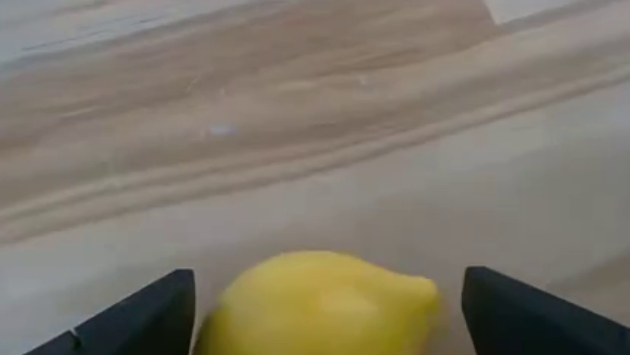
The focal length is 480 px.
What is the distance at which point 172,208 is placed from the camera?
0.14 metres

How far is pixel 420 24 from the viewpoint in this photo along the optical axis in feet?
0.51

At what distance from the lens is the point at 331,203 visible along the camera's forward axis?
137mm

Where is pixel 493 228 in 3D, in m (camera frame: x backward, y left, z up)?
(-0.137, -0.050, -0.014)

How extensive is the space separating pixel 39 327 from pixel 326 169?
0.09m

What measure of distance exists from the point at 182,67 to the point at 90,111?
31 millimetres

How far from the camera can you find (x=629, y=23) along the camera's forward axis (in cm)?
15.9

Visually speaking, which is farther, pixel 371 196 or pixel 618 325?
pixel 371 196

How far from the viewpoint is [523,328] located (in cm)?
8.4

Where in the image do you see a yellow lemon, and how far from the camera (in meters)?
(313,348), 0.098 meters

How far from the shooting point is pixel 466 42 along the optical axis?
0.15m

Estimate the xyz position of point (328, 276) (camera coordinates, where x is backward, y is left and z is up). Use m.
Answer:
(-0.107, -0.003, -0.022)

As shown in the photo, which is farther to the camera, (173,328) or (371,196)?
(371,196)

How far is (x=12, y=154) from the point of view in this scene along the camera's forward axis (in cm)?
14.2

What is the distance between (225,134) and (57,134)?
52mm

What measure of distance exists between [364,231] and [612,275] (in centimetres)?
6.9

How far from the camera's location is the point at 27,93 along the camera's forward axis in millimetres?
149
